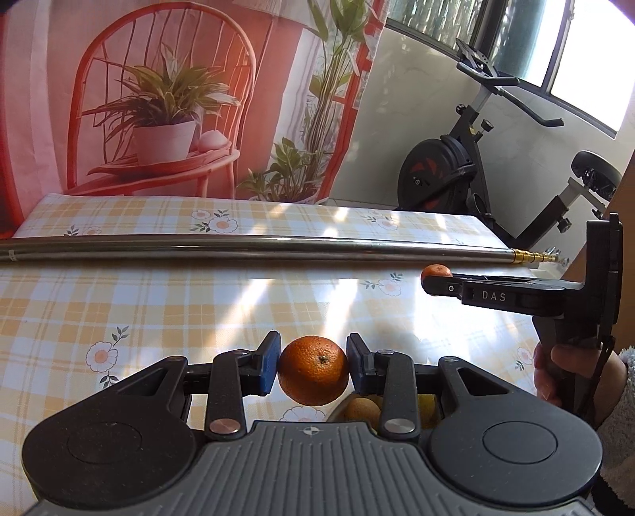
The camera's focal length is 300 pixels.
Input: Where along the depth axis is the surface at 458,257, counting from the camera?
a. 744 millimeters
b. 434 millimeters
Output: b
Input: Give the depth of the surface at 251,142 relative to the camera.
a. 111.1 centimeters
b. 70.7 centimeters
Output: b
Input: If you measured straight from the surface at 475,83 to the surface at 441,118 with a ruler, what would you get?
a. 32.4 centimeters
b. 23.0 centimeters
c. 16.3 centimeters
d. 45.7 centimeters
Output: a
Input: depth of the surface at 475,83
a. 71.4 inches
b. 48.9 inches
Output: b
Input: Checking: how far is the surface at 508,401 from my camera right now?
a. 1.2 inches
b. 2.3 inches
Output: b
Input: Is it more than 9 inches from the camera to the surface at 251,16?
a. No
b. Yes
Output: b
